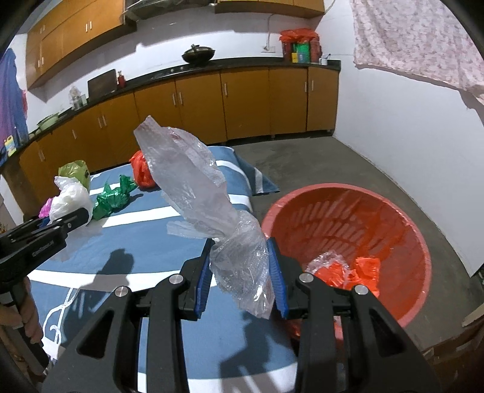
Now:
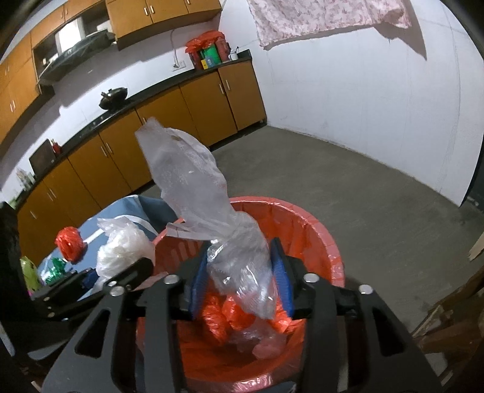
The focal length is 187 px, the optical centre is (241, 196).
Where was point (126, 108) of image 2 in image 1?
[211, 68]
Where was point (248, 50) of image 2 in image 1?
[339, 61]
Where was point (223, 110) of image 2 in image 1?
[300, 107]
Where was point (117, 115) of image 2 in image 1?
[200, 71]
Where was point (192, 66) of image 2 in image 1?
[281, 55]
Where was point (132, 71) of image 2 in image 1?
[222, 37]
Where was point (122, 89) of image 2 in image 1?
[210, 49]
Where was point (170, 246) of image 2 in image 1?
[294, 208]
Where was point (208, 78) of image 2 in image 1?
[297, 72]
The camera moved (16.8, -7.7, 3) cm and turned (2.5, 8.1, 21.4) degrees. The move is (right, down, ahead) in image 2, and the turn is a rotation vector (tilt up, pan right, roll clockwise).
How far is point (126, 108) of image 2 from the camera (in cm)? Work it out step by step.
Match in image 1: (211, 68)
Lens distortion: too large to triangulate
Estimated depth ≈ 117.1 cm
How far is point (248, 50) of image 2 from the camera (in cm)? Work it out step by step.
Match in image 1: (339, 61)
Lens distortion: too large to triangulate
Estimated depth ≈ 139.6 cm
